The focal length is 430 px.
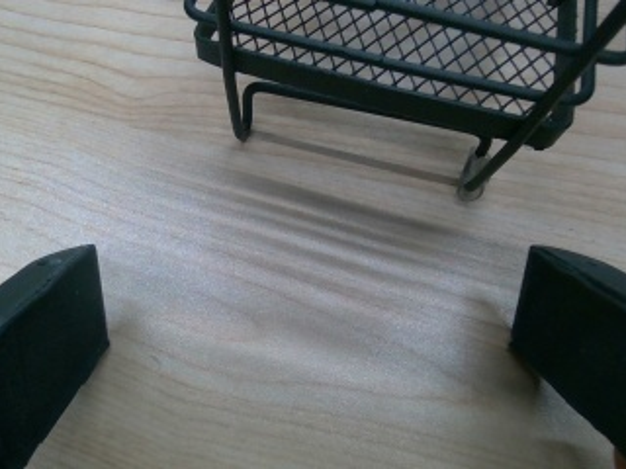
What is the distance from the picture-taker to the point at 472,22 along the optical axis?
0.233ft

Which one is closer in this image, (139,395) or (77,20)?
(139,395)

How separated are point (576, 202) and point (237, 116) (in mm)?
92

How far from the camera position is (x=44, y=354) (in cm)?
6.2

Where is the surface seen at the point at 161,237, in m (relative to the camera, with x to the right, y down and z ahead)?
(-0.039, 0.001, 0.105)

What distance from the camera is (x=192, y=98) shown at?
126 millimetres

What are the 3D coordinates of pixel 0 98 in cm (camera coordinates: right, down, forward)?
(-9.6, -4.2, 12.1)

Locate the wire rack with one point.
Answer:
[405, 59]

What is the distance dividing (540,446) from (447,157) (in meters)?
0.07

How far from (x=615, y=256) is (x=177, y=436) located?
0.371 ft

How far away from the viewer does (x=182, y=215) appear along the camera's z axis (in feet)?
0.35

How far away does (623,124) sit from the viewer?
13.4 centimetres

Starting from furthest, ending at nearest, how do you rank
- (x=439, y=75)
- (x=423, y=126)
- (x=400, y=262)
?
1. (x=423, y=126)
2. (x=400, y=262)
3. (x=439, y=75)

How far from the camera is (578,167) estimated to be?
125mm

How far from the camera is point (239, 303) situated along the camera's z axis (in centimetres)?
9.9

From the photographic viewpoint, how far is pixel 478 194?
0.12 meters

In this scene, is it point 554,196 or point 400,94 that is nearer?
point 400,94
